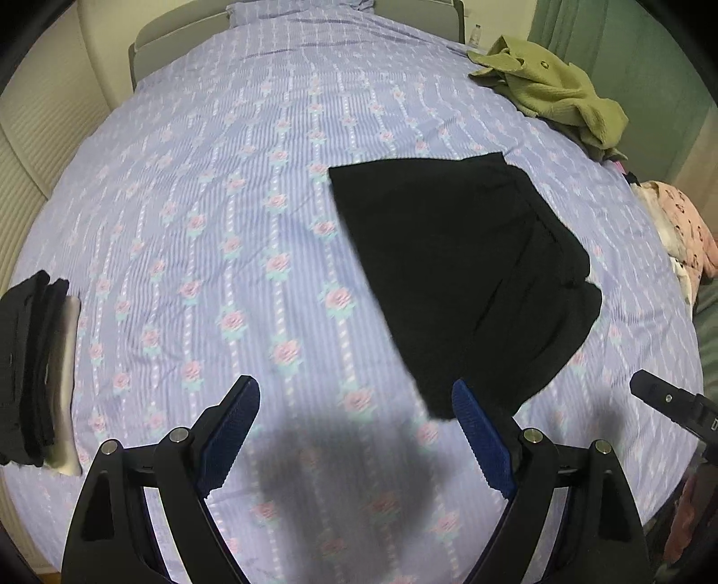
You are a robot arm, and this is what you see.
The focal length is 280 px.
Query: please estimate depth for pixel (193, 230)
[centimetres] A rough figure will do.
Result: Depth: 27 cm.
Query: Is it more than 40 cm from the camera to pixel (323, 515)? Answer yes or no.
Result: No
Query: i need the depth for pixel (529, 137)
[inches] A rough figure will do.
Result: Approximately 16 in.
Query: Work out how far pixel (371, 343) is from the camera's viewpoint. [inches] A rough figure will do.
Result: The camera is 9 in from pixel (371, 343).
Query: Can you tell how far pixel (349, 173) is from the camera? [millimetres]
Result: Looks like 291 mm.
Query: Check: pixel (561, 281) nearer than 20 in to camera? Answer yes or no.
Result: Yes
